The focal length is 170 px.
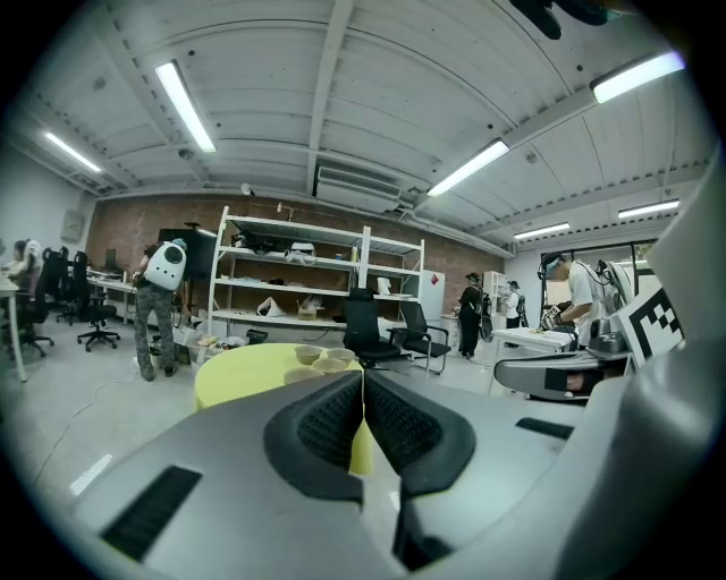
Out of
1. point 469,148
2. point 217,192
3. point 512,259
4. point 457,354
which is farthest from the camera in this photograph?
point 512,259

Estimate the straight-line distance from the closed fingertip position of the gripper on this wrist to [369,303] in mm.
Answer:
2291

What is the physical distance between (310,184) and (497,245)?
578.9cm

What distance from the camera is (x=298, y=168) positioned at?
2424 millimetres

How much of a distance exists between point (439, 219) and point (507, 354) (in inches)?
143.61

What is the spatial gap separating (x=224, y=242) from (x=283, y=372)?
2788 mm

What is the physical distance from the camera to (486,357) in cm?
296.9

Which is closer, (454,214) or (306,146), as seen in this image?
(306,146)

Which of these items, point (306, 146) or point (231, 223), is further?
point (231, 223)

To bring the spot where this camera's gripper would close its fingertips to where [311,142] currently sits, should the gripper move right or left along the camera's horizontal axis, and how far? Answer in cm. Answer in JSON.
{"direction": "left", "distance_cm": 62.0}

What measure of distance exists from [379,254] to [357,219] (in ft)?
2.67

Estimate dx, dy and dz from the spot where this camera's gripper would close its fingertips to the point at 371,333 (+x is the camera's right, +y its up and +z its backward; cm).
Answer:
(12.9, -55.3, -211.1)

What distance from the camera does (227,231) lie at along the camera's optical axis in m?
2.33

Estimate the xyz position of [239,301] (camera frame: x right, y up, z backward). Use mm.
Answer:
(-2014, -235, -2518)

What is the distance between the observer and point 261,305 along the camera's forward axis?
2153 mm

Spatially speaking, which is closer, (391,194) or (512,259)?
(391,194)

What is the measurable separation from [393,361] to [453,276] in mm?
2697

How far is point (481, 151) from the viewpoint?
4.606 ft

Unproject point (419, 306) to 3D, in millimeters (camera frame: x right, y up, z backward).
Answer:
(900, -290, -2582)

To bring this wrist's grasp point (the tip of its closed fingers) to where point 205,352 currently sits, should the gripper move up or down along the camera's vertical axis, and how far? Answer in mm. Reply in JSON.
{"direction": "down", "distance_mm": 677}

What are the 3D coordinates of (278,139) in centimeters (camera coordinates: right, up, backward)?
(-112.4, 202.1, -177.7)

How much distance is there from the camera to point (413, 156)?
2.08 m

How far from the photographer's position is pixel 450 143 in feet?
5.54

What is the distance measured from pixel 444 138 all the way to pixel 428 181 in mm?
954

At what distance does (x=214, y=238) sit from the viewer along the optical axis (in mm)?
2059

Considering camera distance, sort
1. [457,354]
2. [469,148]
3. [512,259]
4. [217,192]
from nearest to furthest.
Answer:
[469,148]
[217,192]
[457,354]
[512,259]

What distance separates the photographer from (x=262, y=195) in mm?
2642
